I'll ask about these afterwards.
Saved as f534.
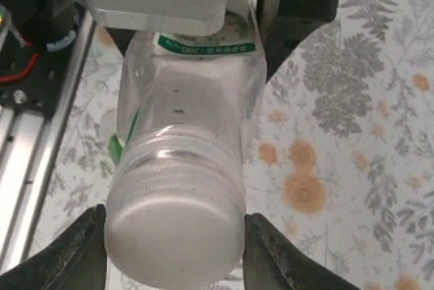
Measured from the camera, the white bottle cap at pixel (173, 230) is 14cm away.
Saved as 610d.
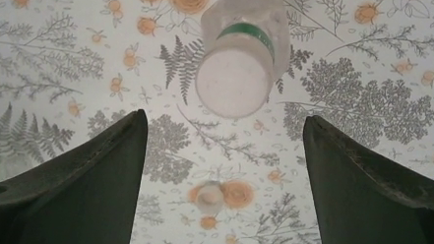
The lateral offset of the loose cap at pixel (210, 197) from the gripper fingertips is 2cm left.
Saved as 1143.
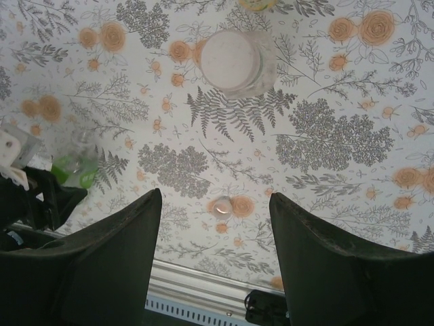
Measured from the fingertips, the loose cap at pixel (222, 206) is 29cm away.
